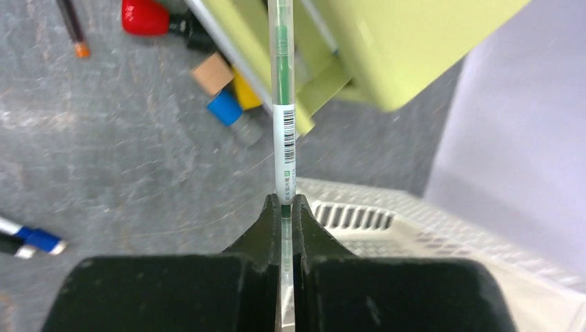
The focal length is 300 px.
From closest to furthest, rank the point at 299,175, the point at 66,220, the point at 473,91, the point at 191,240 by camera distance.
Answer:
the point at 66,220, the point at 191,240, the point at 299,175, the point at 473,91

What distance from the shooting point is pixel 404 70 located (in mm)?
209

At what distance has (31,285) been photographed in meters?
0.301

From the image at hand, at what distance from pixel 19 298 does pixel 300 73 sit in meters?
0.358

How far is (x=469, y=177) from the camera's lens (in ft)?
1.710

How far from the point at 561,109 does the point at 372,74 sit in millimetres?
387

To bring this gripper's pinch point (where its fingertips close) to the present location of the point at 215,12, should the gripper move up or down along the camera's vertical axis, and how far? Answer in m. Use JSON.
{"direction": "up", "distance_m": 0.111}

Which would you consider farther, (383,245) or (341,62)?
(383,245)

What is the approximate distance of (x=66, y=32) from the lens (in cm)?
25.6

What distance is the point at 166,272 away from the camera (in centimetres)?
3.3

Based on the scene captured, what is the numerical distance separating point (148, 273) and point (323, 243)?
5.8 cm

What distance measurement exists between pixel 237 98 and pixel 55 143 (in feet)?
0.584

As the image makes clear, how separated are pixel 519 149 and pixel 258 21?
0.446m

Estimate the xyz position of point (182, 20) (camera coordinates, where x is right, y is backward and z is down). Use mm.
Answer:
(-100, -270, -133)

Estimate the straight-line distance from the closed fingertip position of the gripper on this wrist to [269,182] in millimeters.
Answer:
248

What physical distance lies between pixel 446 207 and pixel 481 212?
63 mm

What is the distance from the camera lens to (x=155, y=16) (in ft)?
0.848

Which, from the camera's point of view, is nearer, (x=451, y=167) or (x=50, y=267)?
(x=50, y=267)

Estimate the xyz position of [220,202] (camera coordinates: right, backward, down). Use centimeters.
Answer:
(-8.8, -37.2, 4.4)

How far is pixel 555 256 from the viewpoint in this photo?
0.414 m

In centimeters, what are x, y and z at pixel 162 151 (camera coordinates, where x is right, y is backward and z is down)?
(-13.9, -32.2, -1.7)

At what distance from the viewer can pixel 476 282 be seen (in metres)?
0.033

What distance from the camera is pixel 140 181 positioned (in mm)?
320

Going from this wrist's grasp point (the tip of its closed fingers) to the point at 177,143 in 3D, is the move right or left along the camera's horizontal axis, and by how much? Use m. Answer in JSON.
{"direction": "left", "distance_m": 0.124}

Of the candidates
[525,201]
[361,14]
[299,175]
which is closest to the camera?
[361,14]

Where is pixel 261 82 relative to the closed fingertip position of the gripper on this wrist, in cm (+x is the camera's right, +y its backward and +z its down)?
(-1.9, -6.0, -7.6)

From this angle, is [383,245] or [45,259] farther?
[383,245]
